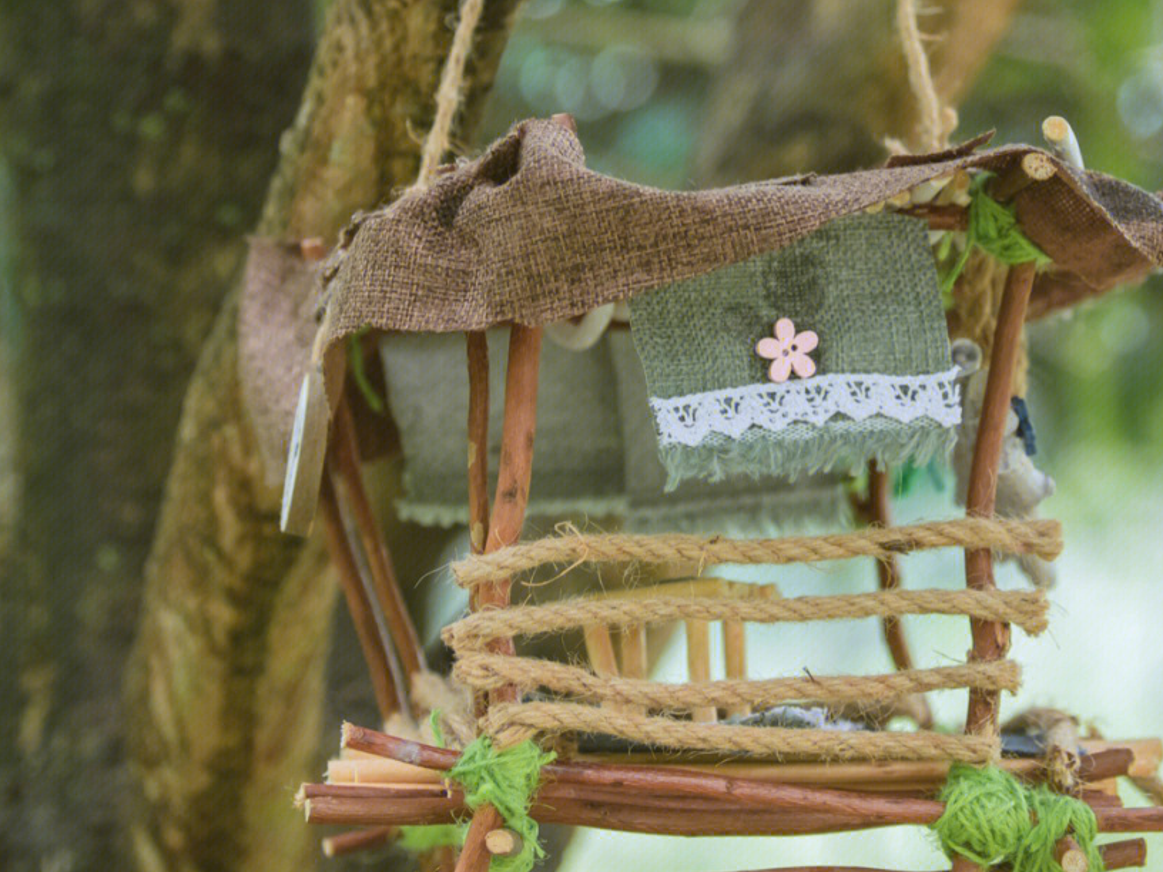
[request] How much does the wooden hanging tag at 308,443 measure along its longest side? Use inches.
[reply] I'd put the wooden hanging tag at 308,443 at 1.8 in.
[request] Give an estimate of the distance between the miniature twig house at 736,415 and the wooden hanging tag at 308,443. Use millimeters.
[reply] Just about 116 mm.
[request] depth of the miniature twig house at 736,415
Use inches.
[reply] 25.4 in from the camera.
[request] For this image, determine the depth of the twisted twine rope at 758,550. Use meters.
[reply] Around 0.630 m.
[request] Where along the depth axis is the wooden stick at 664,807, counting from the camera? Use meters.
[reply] That's 0.636 m.
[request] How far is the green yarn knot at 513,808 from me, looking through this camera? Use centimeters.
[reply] Estimated at 62.3 cm.
